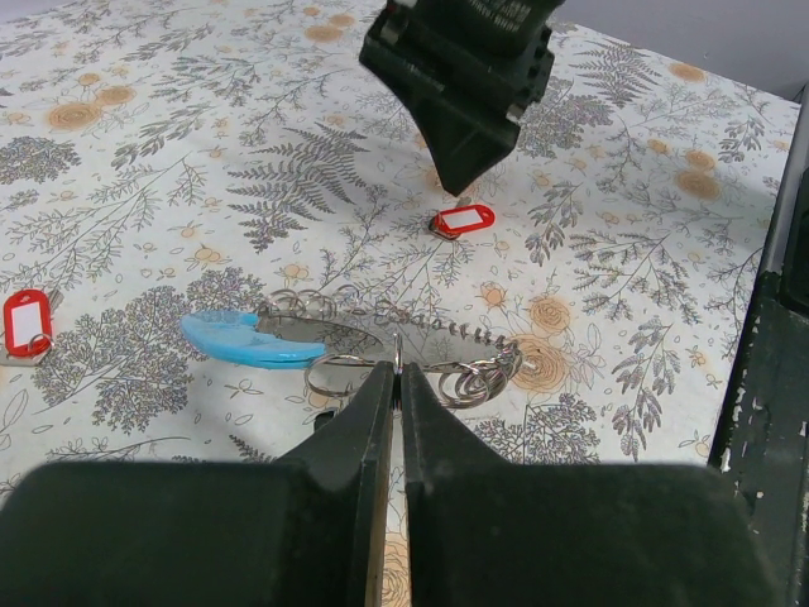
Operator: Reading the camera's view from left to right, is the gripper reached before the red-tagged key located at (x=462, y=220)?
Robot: yes
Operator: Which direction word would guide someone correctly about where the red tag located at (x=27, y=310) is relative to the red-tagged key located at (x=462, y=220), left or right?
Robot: left
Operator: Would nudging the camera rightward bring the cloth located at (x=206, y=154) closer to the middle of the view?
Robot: no
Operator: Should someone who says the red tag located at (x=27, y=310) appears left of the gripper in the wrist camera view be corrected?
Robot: no
